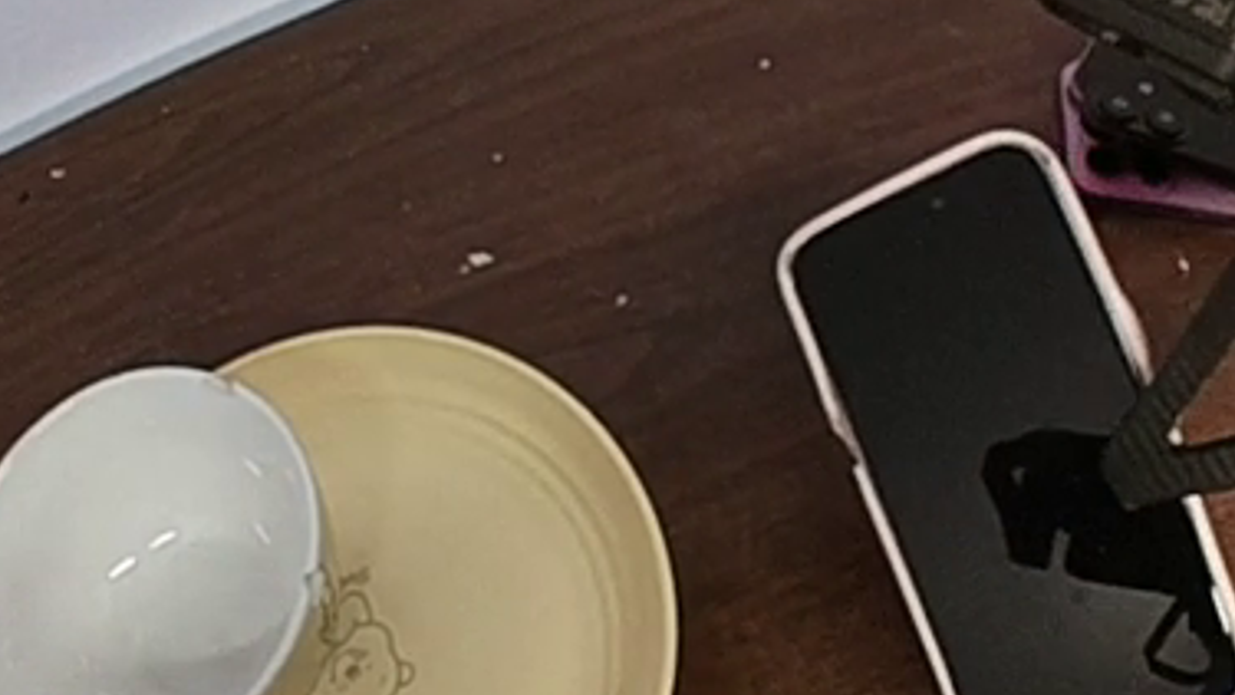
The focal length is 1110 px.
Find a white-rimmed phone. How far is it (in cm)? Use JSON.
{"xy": [966, 327], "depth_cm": 26.1}
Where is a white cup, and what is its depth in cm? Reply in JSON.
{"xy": [139, 578], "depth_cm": 30.4}
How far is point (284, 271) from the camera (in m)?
0.392
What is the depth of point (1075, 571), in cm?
25.1
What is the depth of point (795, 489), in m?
0.338
